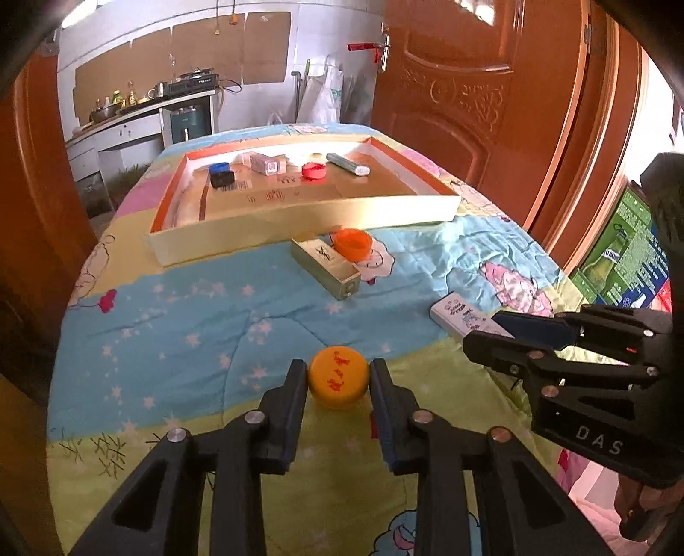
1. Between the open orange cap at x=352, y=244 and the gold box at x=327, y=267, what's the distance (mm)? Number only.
42
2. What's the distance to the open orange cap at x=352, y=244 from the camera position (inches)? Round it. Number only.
8
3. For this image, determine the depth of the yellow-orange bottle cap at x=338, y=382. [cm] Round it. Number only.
11
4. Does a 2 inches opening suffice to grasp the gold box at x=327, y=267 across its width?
yes
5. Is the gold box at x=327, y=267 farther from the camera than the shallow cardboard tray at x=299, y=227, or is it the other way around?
shallow cardboard tray
